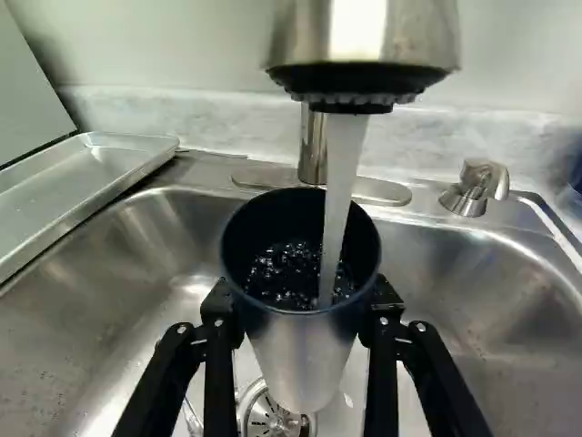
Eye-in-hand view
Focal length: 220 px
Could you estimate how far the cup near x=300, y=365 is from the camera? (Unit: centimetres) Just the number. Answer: 11.0
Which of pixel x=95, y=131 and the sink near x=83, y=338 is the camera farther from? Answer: pixel x=95, y=131
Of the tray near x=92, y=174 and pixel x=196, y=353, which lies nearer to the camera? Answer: pixel x=196, y=353
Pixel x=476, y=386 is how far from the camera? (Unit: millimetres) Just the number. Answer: 270
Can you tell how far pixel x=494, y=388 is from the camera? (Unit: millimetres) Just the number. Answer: 237
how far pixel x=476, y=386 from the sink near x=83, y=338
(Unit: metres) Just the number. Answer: 0.511
